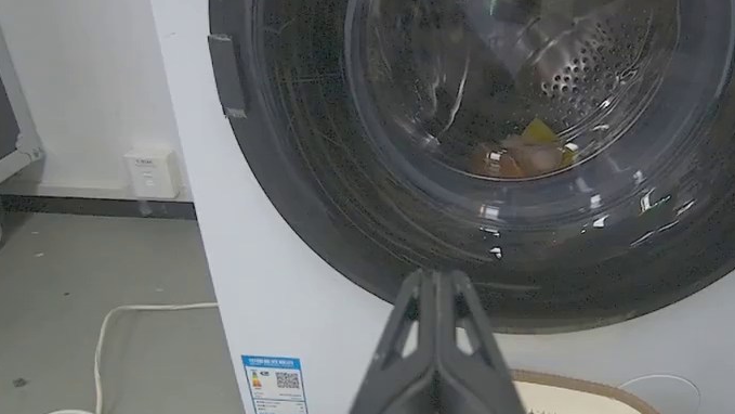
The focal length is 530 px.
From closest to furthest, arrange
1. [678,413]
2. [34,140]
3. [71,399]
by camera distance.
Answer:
[678,413]
[71,399]
[34,140]

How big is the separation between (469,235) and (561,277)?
0.308 feet

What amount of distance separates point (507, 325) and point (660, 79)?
0.855ft

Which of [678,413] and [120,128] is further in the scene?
[120,128]

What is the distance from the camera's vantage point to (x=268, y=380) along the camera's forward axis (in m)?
0.65

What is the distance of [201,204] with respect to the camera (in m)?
0.54

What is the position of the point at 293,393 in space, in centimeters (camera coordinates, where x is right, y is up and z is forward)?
(-9.0, -23.0, 65.3)

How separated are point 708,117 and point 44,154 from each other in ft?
4.24

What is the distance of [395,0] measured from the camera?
0.45 m

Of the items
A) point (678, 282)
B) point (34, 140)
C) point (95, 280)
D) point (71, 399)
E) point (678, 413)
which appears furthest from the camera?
point (34, 140)

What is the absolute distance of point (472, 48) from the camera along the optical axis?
46.8 cm

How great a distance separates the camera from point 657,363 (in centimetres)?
54.4

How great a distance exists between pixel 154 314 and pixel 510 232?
701 millimetres

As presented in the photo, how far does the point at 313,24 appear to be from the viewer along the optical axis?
438 millimetres

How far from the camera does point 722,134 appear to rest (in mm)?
397

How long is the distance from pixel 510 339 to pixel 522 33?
312 millimetres

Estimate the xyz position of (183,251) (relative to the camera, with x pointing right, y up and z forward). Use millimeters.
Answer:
(-369, -95, 1134)

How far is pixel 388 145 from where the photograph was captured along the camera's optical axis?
0.50 meters

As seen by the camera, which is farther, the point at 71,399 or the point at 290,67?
the point at 71,399

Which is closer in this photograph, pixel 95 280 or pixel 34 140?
pixel 95 280

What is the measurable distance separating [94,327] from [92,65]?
525 mm

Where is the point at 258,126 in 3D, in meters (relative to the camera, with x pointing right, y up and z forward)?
(-0.088, 0.065, 0.459)

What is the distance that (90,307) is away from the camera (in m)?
0.99
